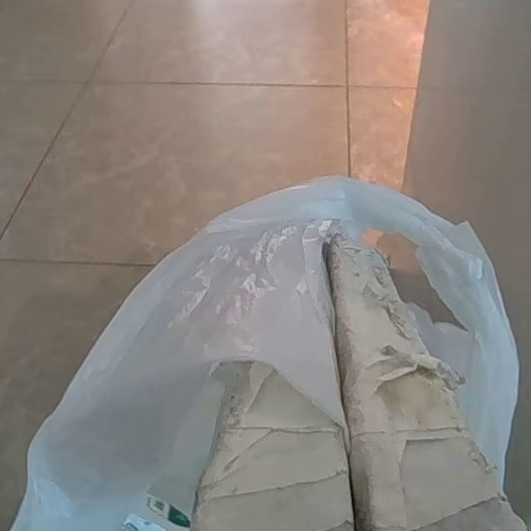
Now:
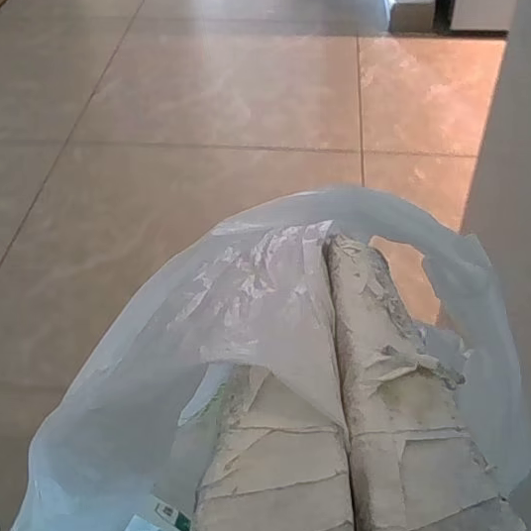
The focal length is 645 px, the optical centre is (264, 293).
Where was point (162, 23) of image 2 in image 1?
out of view
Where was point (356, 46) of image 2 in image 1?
[344, 3]
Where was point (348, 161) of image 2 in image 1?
[335, 94]
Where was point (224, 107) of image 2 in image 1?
[226, 53]
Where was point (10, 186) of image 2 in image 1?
[39, 116]
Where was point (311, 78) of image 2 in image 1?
[303, 29]
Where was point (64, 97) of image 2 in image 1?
[83, 46]
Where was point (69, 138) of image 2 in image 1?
[89, 78]
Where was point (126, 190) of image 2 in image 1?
[141, 118]
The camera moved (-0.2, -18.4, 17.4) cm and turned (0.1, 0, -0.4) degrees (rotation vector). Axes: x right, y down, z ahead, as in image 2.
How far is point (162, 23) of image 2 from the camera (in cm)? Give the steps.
Same point in image 1: out of view, so can't triangulate
Depth by eye ~ 172.7 cm
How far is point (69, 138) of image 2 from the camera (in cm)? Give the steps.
Same point in image 1: (89, 78)
Lens distortion: small
Corrected for the turn = (89, 78) rotated by (-0.1, 0, 0.4) degrees = (91, 78)
Disparity in y = 78 - 138 = -60 px
Pixels from centre = 78 - 293 = -215 px
Depth = (focal length * move down - pixels from centre * move ahead) / disparity = (645 * (-18.4) - (-215) * 17.4) / (-60) = (-11868 - (-3741)) / (-60) = -8127 / (-60) = 135.4 cm
